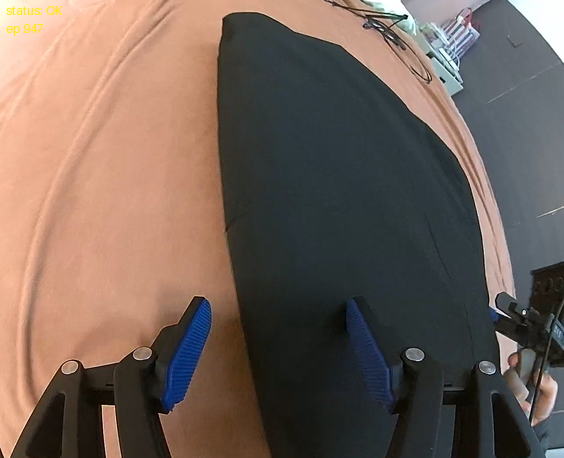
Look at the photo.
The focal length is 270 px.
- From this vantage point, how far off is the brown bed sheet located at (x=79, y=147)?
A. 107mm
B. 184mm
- A
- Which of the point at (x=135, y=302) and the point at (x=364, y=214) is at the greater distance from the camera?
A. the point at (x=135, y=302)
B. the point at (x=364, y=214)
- B
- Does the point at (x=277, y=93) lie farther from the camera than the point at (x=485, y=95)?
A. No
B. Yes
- A
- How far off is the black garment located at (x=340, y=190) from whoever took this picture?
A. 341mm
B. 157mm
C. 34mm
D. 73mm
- B
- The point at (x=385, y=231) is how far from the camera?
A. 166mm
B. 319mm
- A
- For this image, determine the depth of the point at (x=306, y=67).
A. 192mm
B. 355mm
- A
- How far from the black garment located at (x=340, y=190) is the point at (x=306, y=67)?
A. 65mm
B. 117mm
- B
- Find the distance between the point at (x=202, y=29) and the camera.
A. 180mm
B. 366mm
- A
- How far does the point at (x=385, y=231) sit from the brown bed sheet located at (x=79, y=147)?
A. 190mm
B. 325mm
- A
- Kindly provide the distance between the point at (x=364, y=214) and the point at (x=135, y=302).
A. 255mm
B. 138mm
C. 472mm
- B
